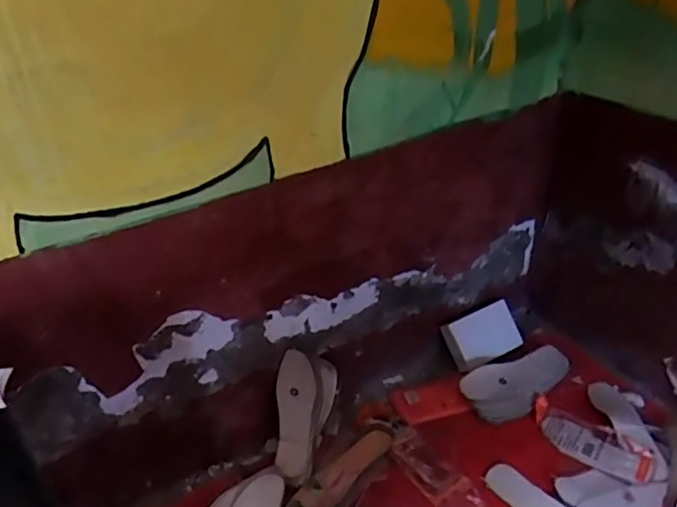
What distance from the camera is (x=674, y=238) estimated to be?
957mm

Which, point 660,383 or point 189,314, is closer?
point 189,314

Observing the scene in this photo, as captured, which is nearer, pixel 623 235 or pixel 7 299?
pixel 7 299

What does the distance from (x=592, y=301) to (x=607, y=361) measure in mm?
141

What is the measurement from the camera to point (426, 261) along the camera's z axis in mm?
1102

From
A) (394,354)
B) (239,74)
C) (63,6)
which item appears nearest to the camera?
(63,6)

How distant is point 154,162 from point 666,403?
1013 millimetres

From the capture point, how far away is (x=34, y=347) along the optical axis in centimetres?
74.0

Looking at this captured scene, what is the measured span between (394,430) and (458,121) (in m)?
0.56

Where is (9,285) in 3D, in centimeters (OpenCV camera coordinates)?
(-39.4, 3.9, 69.1)

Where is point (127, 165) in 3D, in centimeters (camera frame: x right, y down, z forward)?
(-26.4, -11.0, 72.1)

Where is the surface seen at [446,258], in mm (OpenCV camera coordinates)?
(223, 10, 1198)

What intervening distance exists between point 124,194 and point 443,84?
20.81 inches

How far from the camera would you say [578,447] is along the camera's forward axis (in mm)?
1034

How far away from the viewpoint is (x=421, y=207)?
106.7cm

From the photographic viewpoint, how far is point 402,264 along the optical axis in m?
1.06

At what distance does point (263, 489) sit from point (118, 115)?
24.42 inches

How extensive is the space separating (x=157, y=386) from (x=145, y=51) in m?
0.49

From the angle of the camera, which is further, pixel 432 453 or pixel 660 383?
pixel 660 383

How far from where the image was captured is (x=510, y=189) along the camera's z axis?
118.1 centimetres

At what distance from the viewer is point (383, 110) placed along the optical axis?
0.96 m

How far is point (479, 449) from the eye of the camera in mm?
1027

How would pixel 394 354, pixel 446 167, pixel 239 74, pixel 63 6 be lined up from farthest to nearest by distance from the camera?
pixel 394 354 > pixel 446 167 > pixel 239 74 > pixel 63 6
